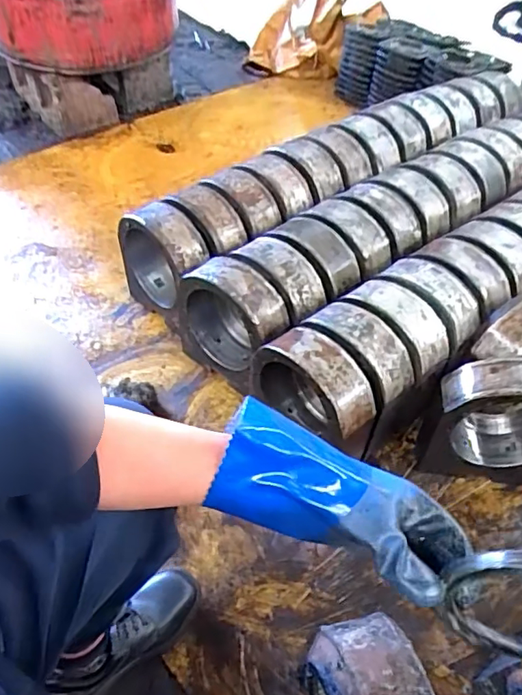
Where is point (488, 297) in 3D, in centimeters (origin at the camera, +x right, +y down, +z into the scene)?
(42.6, -7.9, 105.8)

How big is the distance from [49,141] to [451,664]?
5.613 ft

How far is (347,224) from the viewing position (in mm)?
1145

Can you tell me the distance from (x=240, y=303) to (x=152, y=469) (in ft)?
1.962

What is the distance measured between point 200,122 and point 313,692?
64.26 inches

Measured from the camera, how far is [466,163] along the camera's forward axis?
132.3 centimetres

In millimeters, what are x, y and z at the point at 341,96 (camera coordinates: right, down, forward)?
(264, -803, 2010)

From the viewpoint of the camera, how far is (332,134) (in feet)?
4.545

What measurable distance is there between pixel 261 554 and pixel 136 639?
26.1cm

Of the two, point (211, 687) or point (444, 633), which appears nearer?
point (211, 687)

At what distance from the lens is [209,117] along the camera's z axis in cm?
187.0

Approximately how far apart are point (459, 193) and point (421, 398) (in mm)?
485

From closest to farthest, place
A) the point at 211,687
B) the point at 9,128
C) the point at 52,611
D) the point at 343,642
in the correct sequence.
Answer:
the point at 52,611, the point at 343,642, the point at 211,687, the point at 9,128

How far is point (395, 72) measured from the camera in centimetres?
183.8

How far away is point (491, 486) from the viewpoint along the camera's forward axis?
98.7 centimetres

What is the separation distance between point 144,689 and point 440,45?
1878 millimetres

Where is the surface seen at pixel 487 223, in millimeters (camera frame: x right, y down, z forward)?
(450, -228, 1155)

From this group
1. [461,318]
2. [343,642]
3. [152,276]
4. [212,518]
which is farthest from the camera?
[152,276]

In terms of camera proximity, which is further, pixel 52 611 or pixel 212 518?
pixel 212 518

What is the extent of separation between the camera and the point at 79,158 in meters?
1.660

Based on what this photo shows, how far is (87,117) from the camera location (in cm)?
172.3

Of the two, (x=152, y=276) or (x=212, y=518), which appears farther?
(x=152, y=276)

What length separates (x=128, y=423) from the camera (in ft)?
1.327
